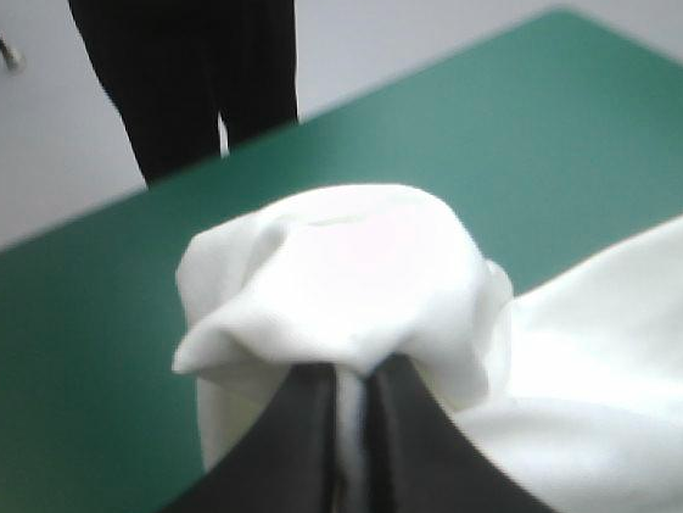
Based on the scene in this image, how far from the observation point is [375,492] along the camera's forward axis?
0.097m

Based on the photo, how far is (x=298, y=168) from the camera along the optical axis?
0.729m

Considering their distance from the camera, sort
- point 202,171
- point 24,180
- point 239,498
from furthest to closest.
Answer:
point 24,180, point 202,171, point 239,498

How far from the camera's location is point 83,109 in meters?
2.346

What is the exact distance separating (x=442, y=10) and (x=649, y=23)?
761 millimetres

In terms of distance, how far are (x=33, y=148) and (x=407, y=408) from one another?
244.3 centimetres

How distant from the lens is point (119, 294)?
0.654 metres

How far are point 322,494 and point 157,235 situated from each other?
2.173 ft

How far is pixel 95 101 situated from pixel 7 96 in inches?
15.64

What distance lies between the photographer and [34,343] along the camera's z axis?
62.8 centimetres

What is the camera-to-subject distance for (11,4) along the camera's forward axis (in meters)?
2.993

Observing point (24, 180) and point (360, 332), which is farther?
point (24, 180)

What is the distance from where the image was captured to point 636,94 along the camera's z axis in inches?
28.89

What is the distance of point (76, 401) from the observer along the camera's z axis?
58.1 cm

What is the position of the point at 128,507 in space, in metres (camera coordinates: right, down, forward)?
(-0.175, 0.205, 0.515)

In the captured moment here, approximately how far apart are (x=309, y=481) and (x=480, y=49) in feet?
2.791

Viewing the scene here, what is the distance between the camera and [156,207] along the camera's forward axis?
2.385 feet

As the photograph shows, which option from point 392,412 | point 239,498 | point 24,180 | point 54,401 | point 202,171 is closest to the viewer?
point 239,498

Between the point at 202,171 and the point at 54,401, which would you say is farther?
the point at 202,171

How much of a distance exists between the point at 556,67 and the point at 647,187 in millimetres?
234

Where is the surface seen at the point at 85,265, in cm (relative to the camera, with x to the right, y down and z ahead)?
(-28.6, 0.9, 68.5)

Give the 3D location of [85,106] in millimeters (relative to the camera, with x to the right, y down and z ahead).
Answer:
(-996, -587, 2356)

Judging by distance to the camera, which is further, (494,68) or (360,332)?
(494,68)
